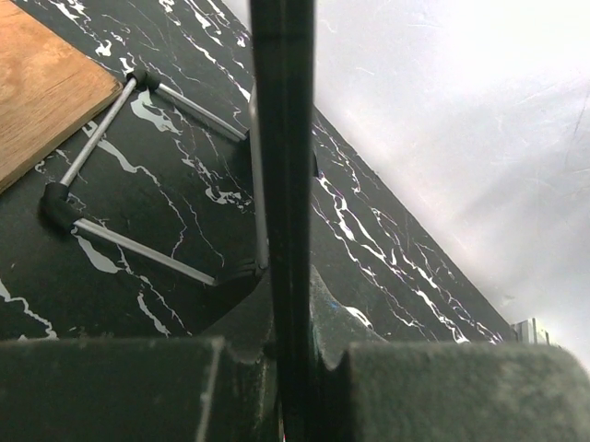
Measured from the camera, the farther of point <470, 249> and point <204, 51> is point <470, 249>.
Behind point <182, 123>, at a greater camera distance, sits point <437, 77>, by 156 mm.
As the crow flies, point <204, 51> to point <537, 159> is 387 mm.
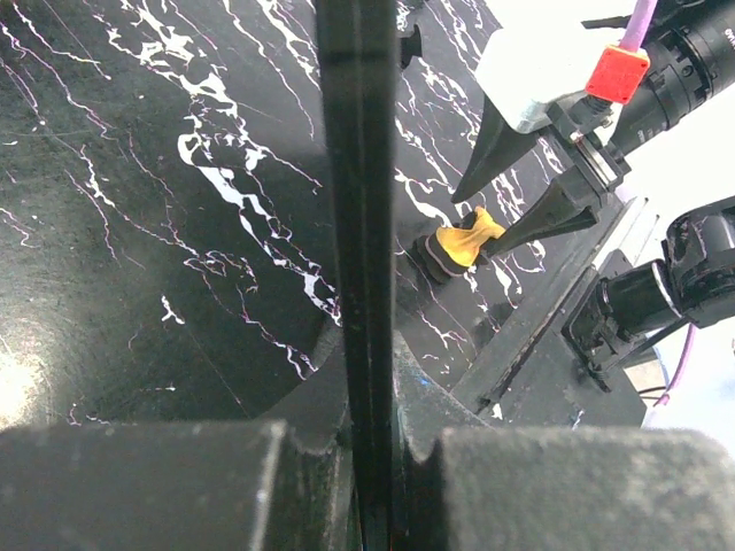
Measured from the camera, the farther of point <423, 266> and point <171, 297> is point <423, 266>.
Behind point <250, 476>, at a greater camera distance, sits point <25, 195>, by 184 mm.
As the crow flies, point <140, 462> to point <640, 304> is 487 mm.
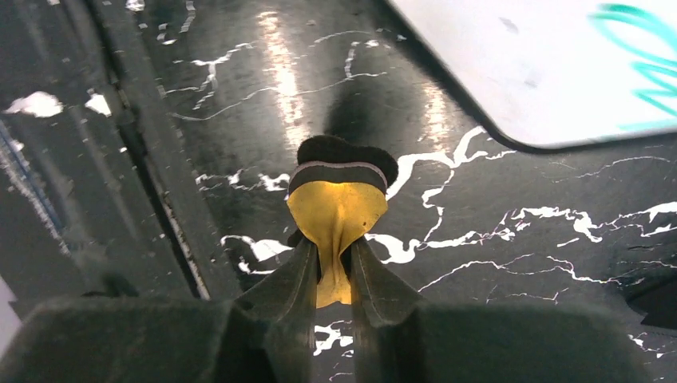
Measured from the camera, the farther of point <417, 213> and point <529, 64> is point <417, 213>.
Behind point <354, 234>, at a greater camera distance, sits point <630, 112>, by 32 mm.
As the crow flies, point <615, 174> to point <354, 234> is 143 mm.
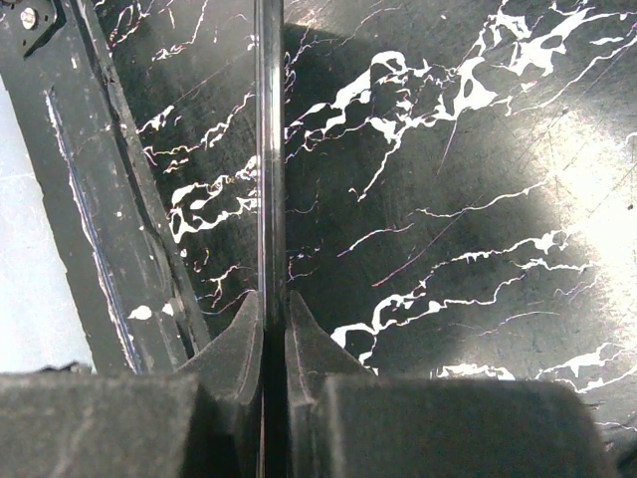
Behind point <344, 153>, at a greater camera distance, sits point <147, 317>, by 88 mm.
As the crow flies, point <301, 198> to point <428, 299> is 105 mm.
